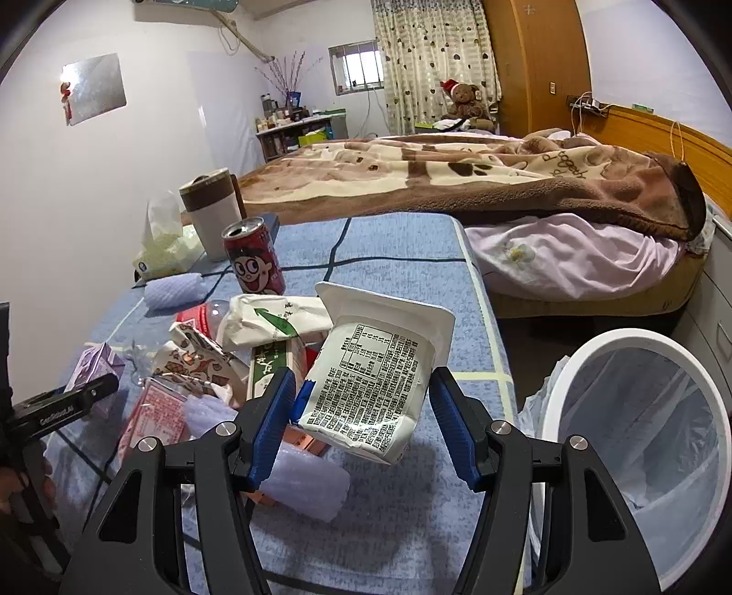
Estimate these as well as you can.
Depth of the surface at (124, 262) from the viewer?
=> Around 106.9 centimeters
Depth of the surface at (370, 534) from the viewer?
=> Around 11.6 centimeters
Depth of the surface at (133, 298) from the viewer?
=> Around 37.5 centimeters
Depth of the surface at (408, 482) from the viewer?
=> Around 13.7 centimeters
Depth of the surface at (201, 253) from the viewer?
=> Around 44.0 centimeters
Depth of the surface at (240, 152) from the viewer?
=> Around 190.3 centimeters
